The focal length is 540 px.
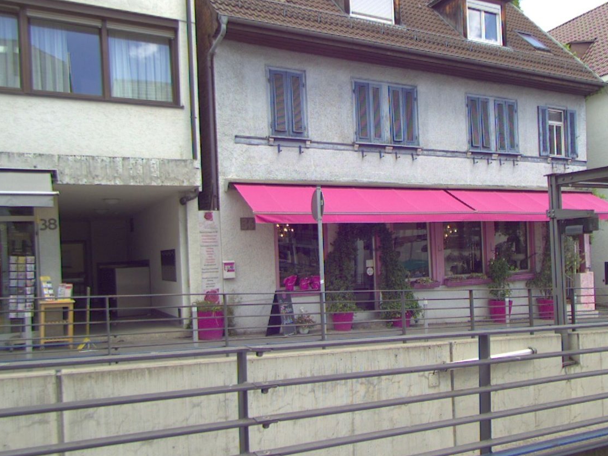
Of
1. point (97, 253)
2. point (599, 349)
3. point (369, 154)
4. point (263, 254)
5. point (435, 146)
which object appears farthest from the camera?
point (97, 253)

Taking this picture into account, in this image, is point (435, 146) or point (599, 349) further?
point (435, 146)

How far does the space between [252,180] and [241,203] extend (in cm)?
55

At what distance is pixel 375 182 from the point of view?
44.9ft

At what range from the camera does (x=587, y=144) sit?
20.8 meters

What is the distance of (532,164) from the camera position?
16.5m

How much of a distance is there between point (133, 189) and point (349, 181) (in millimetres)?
4993

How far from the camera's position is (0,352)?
955 cm

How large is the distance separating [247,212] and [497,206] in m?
6.58

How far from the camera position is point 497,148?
1579 cm

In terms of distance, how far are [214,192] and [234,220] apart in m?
0.73

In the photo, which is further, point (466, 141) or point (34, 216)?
point (466, 141)

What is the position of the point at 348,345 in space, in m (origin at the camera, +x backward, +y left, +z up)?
(-10.15, -0.84, -2.15)

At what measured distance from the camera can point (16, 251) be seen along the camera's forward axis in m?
10.1

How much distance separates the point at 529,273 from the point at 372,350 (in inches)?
328

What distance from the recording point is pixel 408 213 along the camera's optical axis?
12.6 metres

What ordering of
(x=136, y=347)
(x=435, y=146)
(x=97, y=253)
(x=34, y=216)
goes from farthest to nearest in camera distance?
(x=97, y=253) > (x=435, y=146) > (x=34, y=216) > (x=136, y=347)

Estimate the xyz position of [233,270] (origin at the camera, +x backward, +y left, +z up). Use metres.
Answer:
(-12.17, 1.57, -0.93)

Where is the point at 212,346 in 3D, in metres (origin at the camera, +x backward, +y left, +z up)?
(-10.19, 1.70, -2.13)

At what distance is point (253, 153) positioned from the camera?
12.6 meters

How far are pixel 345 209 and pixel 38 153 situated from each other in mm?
5996

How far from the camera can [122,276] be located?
15.0 meters

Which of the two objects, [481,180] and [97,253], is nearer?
[481,180]
